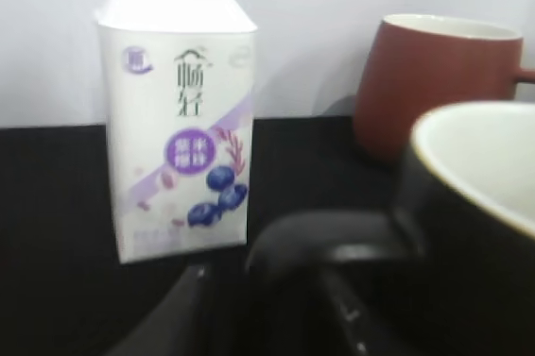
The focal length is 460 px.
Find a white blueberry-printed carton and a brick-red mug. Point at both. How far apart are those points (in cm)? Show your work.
White blueberry-printed carton: pixel (179, 116), depth: about 16.8 cm
Brick-red mug: pixel (439, 77), depth: about 25.2 cm
Difference across the image: about 13.1 cm
Depth difference = 25.2 - 16.8 = 8.4 cm
Total distance = sqrt(difference across the image^2 + depth difference^2) = sqrt(13.1^2 + 8.4^2) = 15.6 cm
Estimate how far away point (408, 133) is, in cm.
26.7
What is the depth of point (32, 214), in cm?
21.1
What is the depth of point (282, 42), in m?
0.325
